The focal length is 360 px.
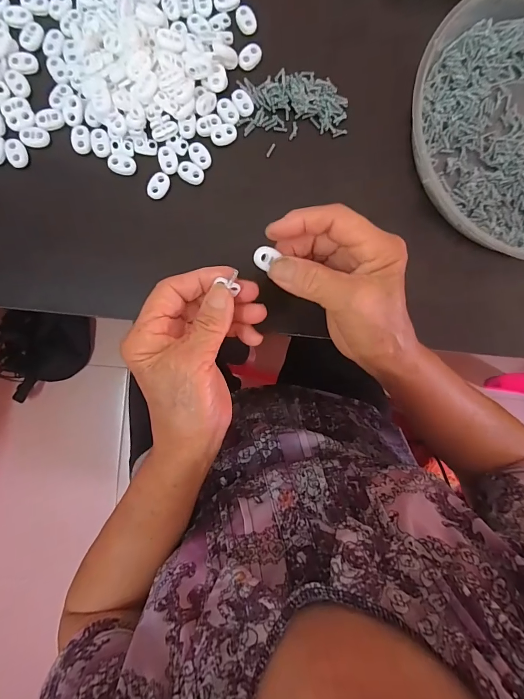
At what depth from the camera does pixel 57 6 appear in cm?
29.7

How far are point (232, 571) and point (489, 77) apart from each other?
1.512 ft

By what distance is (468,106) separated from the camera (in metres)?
0.323

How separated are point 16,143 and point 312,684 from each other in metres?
0.415

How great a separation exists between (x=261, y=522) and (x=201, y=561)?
0.050 metres

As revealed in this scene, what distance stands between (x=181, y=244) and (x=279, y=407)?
198 mm

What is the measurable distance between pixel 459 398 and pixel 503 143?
0.238 m

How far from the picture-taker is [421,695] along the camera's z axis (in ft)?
0.532

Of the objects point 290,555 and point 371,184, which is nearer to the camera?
point 290,555

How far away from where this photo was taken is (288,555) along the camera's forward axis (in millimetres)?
248

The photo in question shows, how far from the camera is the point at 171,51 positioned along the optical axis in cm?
29.2

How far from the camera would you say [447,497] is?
276 mm

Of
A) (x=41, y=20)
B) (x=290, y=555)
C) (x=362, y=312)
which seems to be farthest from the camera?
(x=41, y=20)

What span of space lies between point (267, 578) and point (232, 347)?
65.4cm

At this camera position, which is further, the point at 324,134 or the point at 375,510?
the point at 324,134

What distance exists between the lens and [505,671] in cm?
15.7

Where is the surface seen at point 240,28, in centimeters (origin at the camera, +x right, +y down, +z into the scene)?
(-1.9, -27.7, 31.2)

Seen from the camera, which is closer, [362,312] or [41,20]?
[362,312]

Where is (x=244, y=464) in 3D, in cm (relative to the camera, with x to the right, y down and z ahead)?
(-1.6, 10.7, 33.5)

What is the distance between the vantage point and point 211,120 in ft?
1.005

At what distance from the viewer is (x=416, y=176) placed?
32.2 cm

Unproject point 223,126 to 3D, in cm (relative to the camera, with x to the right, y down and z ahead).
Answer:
(-3.2, -19.0, 30.8)

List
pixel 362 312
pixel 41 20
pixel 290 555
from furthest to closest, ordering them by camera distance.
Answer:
pixel 41 20 > pixel 290 555 > pixel 362 312
